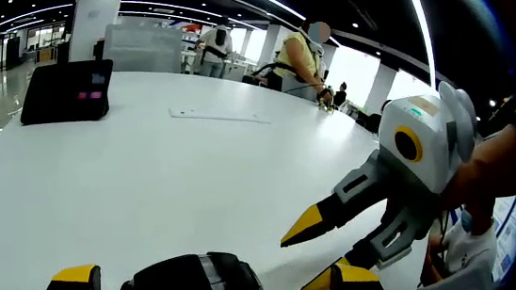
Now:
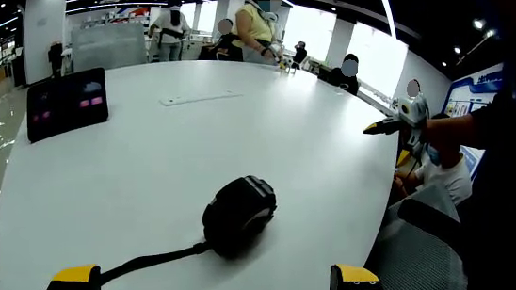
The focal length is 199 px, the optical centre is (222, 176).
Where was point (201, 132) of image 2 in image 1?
[198, 154]
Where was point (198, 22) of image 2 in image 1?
[246, 49]
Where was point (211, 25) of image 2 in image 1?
[258, 55]
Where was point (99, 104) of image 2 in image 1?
[97, 99]
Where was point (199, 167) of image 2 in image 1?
[174, 198]
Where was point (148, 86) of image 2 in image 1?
[166, 94]
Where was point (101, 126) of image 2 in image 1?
[95, 123]
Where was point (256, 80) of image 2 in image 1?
[289, 111]
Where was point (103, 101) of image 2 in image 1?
[102, 96]
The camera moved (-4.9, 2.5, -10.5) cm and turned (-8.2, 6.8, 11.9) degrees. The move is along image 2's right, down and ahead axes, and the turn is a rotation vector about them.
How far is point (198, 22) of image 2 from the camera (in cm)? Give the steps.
Same point in image 1: (246, 49)
Lens distortion: too large to triangulate
Estimated depth ≈ 525.1 cm
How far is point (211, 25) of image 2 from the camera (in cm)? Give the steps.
Same point in image 1: (258, 55)
Lens distortion: too large to triangulate
Estimated depth ≈ 542.1 cm
